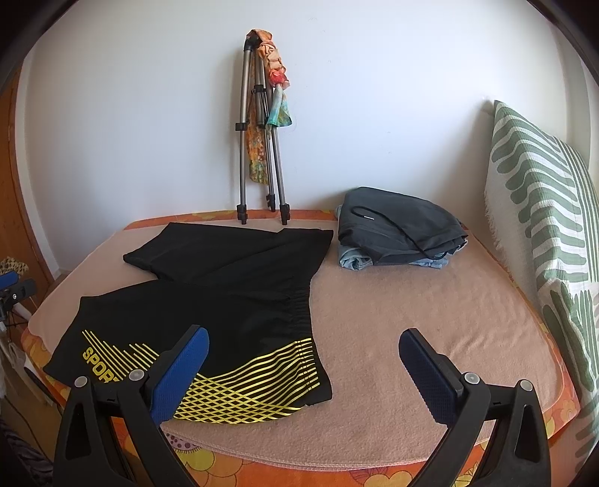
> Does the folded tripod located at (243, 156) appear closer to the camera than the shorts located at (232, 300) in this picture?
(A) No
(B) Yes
A
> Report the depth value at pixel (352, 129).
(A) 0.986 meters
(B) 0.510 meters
B
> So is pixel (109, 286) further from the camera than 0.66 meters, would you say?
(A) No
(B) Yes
A
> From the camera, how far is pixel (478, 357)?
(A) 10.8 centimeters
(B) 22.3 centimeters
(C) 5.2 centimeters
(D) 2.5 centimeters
B
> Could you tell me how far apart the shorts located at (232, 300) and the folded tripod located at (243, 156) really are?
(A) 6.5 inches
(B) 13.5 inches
B
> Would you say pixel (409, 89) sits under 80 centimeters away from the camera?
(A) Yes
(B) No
A
